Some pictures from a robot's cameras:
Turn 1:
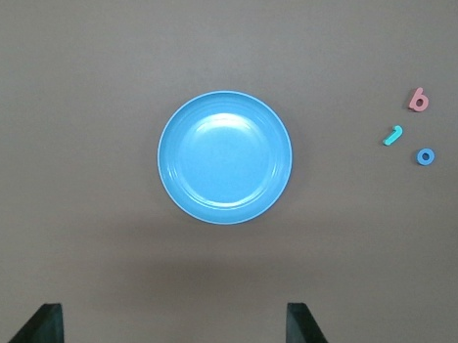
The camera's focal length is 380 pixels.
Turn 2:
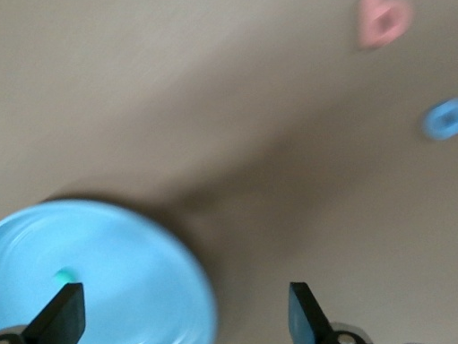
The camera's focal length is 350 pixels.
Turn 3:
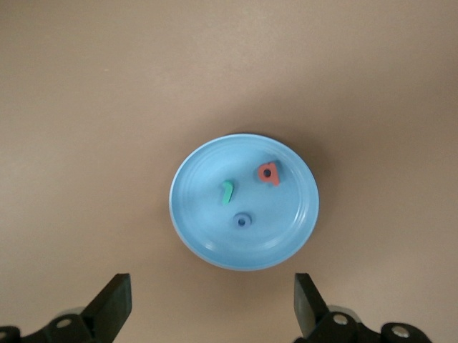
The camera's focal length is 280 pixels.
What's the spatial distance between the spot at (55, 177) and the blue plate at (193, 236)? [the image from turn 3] Around 21.4cm.
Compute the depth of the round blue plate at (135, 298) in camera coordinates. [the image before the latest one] Around 27.8cm.
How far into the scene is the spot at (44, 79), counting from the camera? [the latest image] Around 35.1cm.
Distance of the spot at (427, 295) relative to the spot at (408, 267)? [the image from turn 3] Around 6.3cm.
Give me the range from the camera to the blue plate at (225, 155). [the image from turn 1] Around 57.5cm.
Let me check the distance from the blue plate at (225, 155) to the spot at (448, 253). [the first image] Around 37.8cm.
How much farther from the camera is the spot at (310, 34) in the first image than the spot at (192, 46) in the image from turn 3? 23.5cm.
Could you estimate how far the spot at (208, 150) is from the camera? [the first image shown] Around 57.3cm.
